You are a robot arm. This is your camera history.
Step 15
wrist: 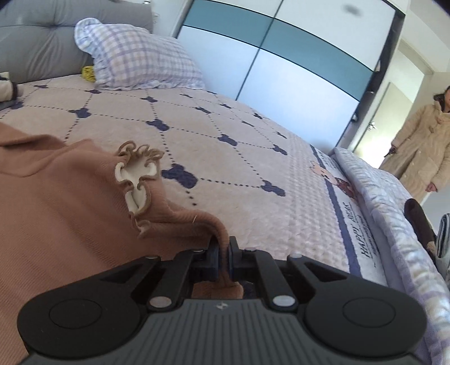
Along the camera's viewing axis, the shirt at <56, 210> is 15 centimetres out.
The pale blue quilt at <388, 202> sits 45 centimetres from the camera.
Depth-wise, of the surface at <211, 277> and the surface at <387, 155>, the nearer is the surface at <211, 277>.
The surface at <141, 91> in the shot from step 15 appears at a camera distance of 69 centimetres.
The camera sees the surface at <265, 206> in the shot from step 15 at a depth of 37 centimetres.
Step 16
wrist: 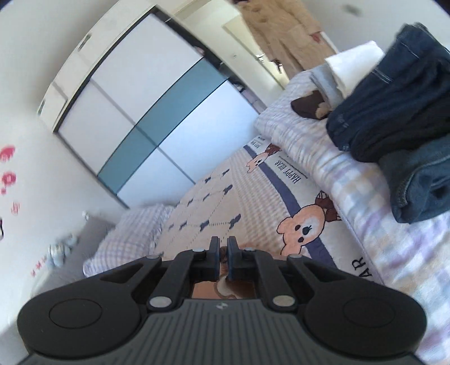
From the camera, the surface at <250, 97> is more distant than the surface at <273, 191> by 107 centimetres.
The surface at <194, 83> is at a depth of 163 centimetres.
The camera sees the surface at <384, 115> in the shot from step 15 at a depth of 229 centimetres.
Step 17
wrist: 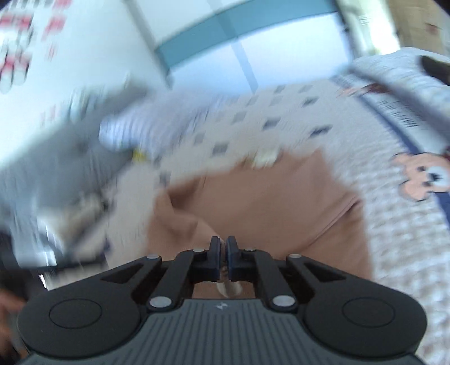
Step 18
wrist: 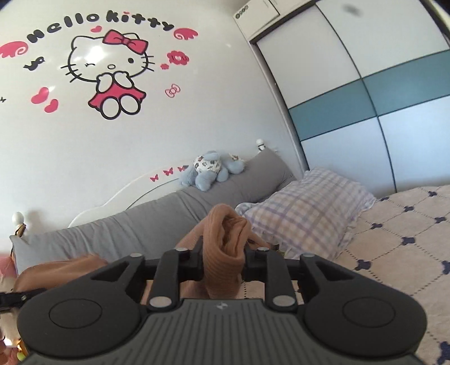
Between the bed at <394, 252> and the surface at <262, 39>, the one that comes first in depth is the bed at <394, 252>.
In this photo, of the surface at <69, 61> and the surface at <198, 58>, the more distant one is the surface at <198, 58>.
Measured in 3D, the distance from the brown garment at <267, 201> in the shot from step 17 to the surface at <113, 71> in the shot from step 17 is 155 centimetres.
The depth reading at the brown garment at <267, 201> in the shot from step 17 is 31 centimetres.
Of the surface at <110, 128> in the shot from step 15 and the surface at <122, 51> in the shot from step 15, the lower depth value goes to the surface at <110, 128> in the shot from step 15.
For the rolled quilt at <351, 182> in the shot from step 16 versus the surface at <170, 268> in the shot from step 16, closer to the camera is the surface at <170, 268> in the shot from step 16.
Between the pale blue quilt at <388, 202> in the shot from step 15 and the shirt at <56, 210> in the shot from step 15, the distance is 70 centimetres.
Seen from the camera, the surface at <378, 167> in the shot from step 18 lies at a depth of 122 centimetres.
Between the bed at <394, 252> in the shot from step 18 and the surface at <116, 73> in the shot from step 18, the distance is 143 centimetres.
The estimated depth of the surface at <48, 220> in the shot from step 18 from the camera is 60 centimetres.
